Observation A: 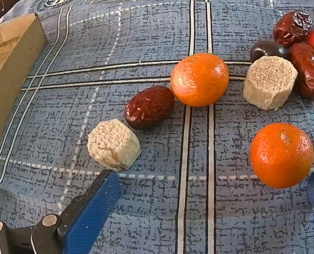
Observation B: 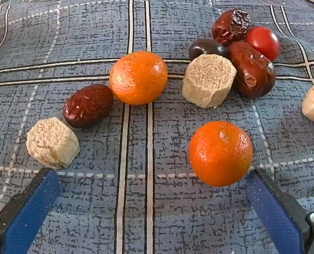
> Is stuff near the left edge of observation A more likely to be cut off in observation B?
yes
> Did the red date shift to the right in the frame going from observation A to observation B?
no
